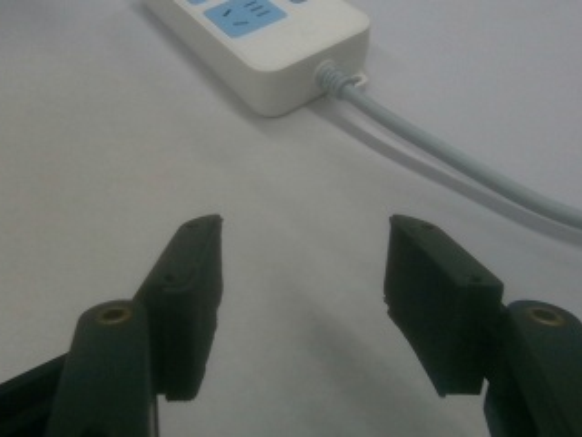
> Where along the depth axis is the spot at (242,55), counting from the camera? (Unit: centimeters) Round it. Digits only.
19
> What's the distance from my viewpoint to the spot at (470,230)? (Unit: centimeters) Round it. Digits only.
17
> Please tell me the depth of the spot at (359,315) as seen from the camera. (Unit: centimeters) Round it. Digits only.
15
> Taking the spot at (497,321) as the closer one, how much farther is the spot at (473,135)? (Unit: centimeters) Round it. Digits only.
12
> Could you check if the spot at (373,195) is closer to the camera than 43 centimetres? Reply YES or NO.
YES.
